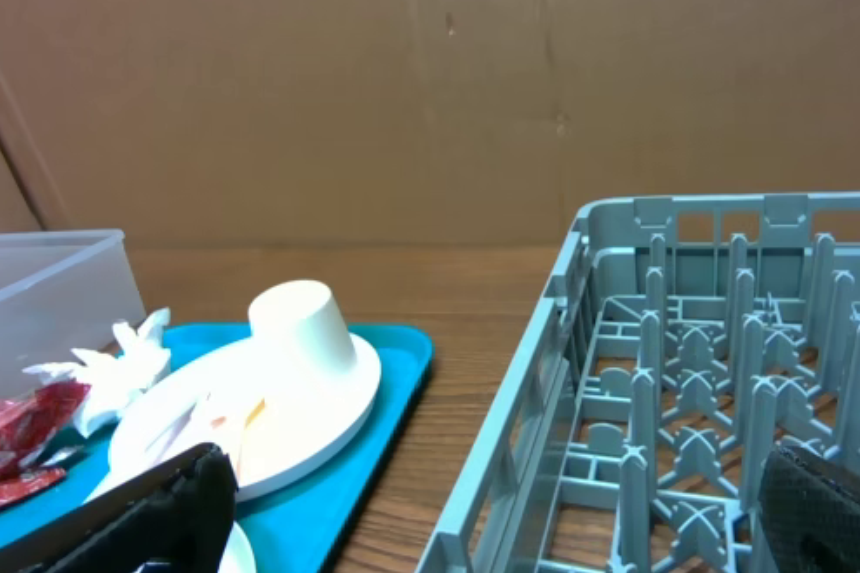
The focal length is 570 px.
### Please estimate how far the red wrapper at 0,432 lies ahead of the gripper tips along its pointing axis.
1) 6 inches
2) 9 inches
2)

### What is the lateral distance, with direction, from the gripper tips to the red wrapper at 0,432?
1) 13 inches left
2) 13 inches right
1)

